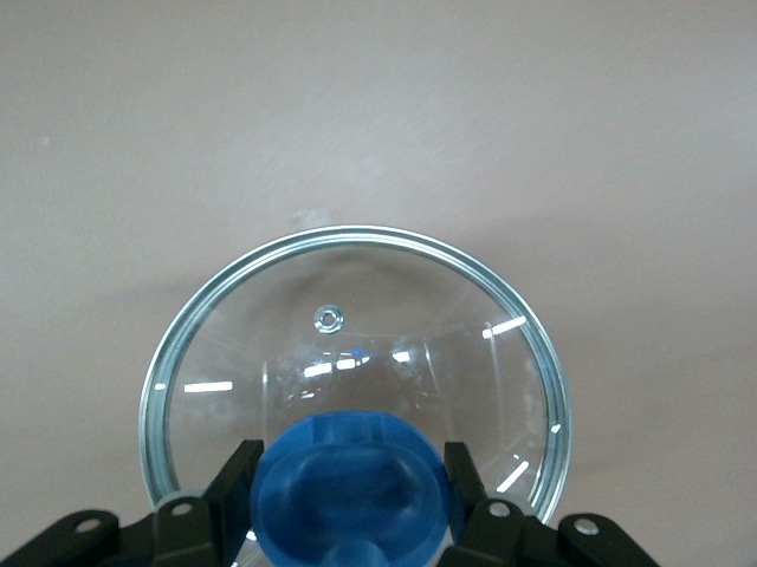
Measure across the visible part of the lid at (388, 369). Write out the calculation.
Physical size ≈ 16.8 cm
Edge pixels: (154, 359), (561, 378)
Size in the image = √((561 − 154)² + (378 − 359)²) = 407 px
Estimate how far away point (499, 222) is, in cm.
27.0
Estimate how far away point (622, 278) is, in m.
0.278
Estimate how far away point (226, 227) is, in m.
0.266
